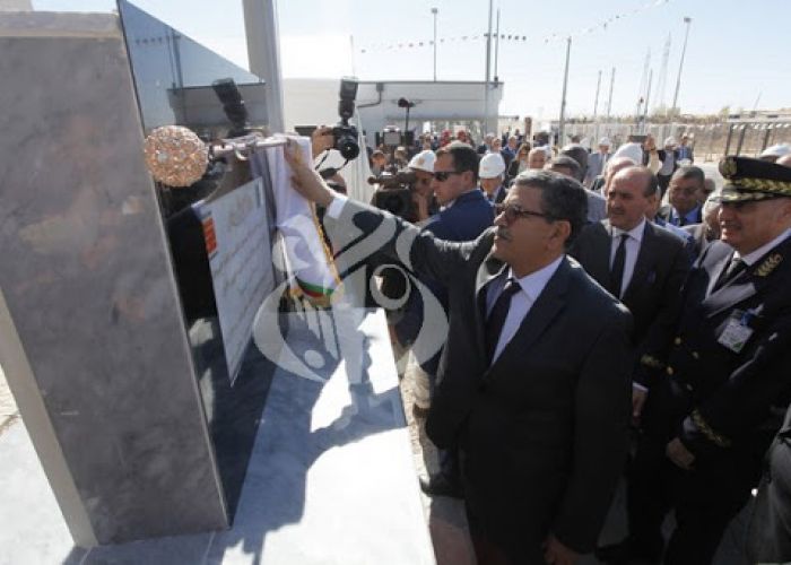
Question: I want to know how far the man's eyeglasses located at <518, 213> is from the camera.
Answer: About 134cm

Question: Depth reading at pixel <51, 63>?
Answer: About 79cm

Question: Who is nearer to the camera, the man in dark suit located at <448, 226> or the white dress shirt located at <518, 300>?
Answer: The white dress shirt

Question: From this vantage point, how far off is the man with mustache located at <520, 365>?
Answer: About 132cm

Question: From where the camera sits, does the man in white shirt located at <635, 261> lie nearer than pixel <153, 248>? Return a boolean.
Answer: False

Question: What's the camera's distance to pixel <529, 452>?
Answer: About 139cm

Question: Tell me the distance between the camera and pixel <130, 222>.
Answer: About 86cm

